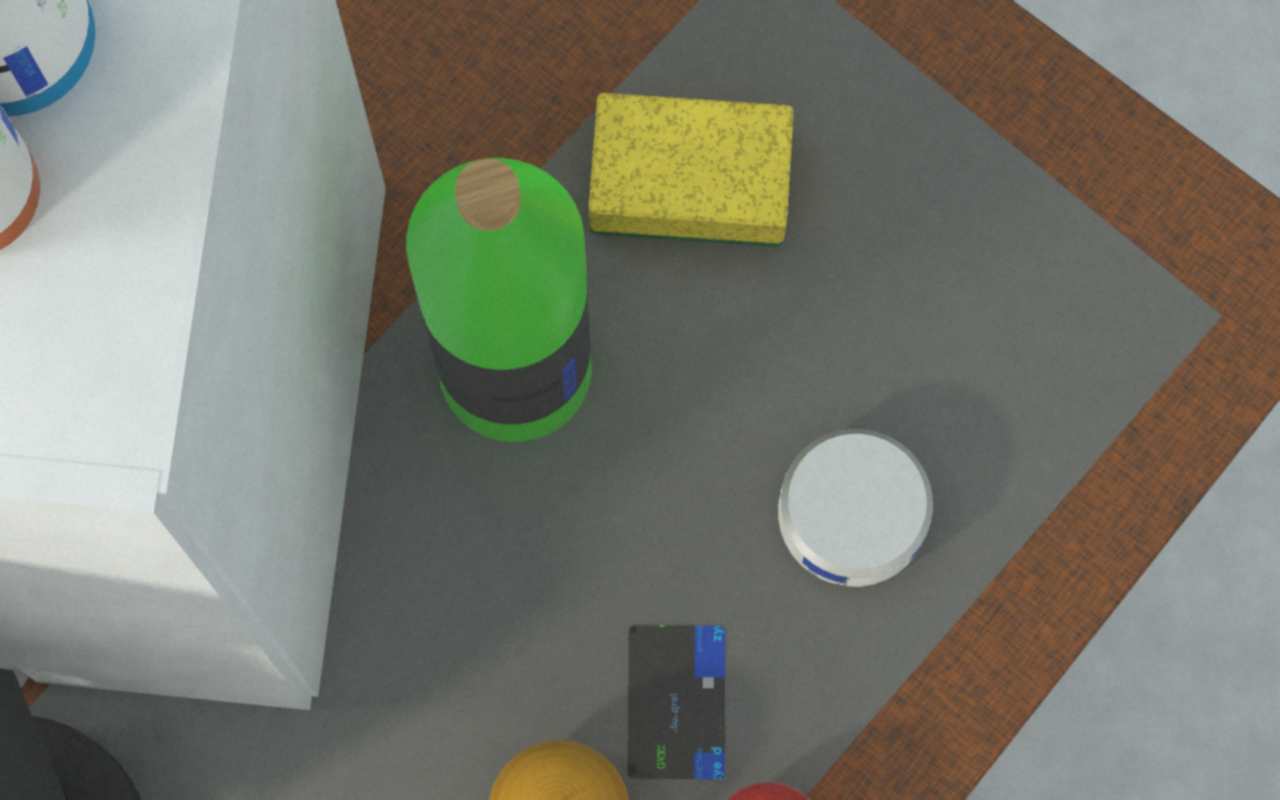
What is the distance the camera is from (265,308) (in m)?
1.207

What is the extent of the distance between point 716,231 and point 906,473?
0.180 metres

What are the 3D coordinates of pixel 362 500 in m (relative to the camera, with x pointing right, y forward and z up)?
(-0.158, 1.543, -0.057)

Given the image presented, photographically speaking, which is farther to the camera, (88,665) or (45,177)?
(88,665)

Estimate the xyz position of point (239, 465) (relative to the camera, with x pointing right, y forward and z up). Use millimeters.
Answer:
(-174, 1180, -29)

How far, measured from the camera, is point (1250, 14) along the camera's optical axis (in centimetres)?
230.2

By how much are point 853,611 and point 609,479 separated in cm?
15.7

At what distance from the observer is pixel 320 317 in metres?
1.379

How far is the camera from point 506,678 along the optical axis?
1517 millimetres

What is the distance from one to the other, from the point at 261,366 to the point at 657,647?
0.389 m

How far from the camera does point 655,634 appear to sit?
1.523 meters

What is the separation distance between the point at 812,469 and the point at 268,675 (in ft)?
1.071

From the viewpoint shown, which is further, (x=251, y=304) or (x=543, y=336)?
(x=543, y=336)

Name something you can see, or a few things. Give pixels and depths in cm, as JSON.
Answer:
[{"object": "bottle", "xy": [503, 296], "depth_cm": 131.2}, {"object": "sponge", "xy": [690, 169], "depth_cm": 155.2}]

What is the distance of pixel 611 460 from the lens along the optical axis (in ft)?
5.083

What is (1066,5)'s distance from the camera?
2303 millimetres

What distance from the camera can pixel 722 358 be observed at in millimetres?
1565

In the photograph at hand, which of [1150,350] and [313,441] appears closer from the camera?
[313,441]
